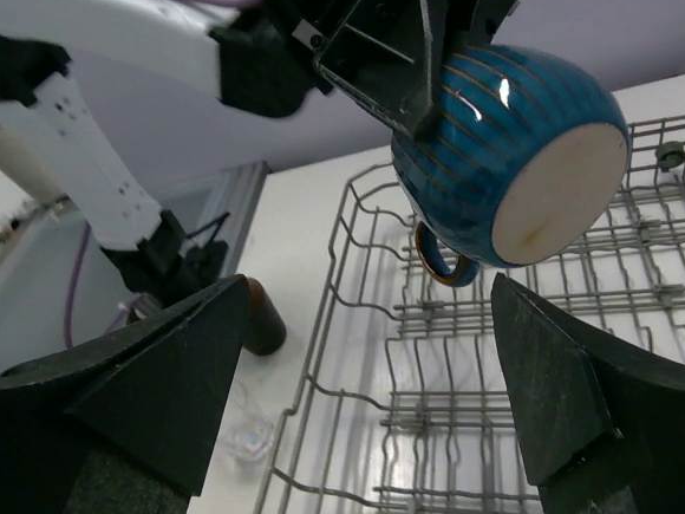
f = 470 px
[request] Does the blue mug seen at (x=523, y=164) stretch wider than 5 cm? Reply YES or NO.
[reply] YES
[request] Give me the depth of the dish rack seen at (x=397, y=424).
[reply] 0.437 m from the camera.
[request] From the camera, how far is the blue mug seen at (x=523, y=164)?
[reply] Approximately 0.154 m.
